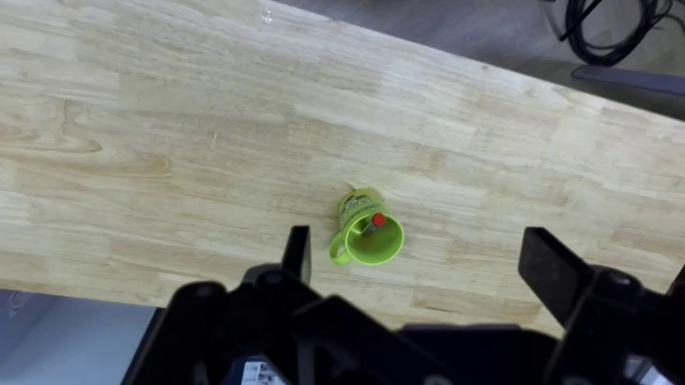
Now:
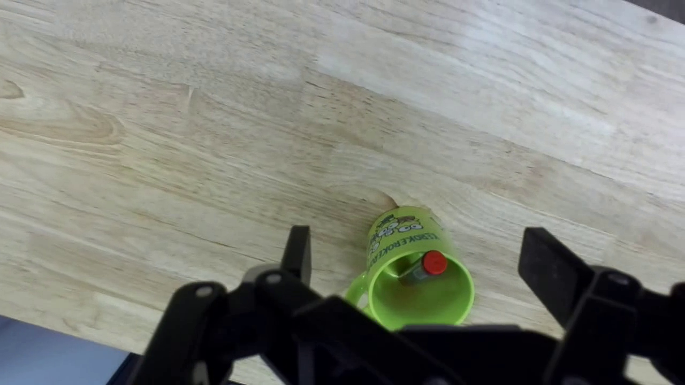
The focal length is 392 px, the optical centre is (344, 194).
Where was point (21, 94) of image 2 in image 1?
[100, 148]
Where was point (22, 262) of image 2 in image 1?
[105, 259]
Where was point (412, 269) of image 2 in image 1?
[368, 226]
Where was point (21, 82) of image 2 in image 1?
[100, 140]
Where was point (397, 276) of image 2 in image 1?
[360, 232]
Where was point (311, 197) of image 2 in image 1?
[299, 190]
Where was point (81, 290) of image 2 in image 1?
[148, 272]
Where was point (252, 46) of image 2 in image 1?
[253, 103]
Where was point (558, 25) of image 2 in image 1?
[434, 74]
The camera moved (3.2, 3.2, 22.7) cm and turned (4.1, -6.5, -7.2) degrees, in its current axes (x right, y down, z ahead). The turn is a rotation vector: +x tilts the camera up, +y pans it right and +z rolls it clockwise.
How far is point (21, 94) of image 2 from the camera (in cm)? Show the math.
Match in image 1: (100, 148)
Lens distortion: small
With the camera's turn undone = (100, 148) rotated by (-4.1, 6.5, 7.2) degrees = (165, 153)
Parallax in x = 165 - 21 = 144 px
Pixels from centre = 165 - 344 = -179 px
Depth = (focal length * move right - pixels from centre * move ahead) / parallax = (392 * 3.2 - (-179) * 22.7) / 144 = (1254.4 - (-4063.3)) / 144 = 5317.7 / 144 = 36.9 cm
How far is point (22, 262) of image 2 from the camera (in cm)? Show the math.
Match in image 1: (105, 259)
Lens distortion: small
With the camera's turn undone = (105, 259) rotated by (-4.1, 6.5, 7.2) degrees = (152, 257)
Parallax in x = 152 - 22 = 130 px
Pixels from centre = 152 - 344 = -192 px
Depth = (focal length * move right - pixels from centre * move ahead) / parallax = (392 * 3.2 - (-192) * 22.7) / 130 = (1254.4 - (-4358.4)) / 130 = 5612.8 / 130 = 43.2 cm
